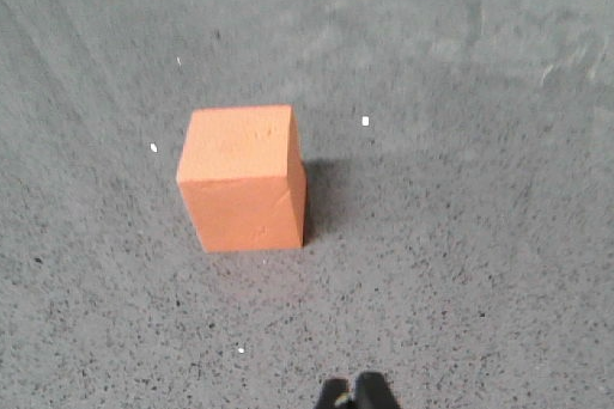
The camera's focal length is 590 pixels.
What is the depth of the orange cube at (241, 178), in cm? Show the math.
Actual size ≈ 8.3 cm
Endpoints: (238, 108), (245, 249)
Apparent size = sqrt((245 - 238)^2 + (249 - 108)^2) = 141 px
Distance from the camera = focal length * actual size / apparent size = 590 * 8.3 / 141 = 34.7 cm
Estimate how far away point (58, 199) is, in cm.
40.0
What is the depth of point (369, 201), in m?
0.380
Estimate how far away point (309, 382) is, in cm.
30.3
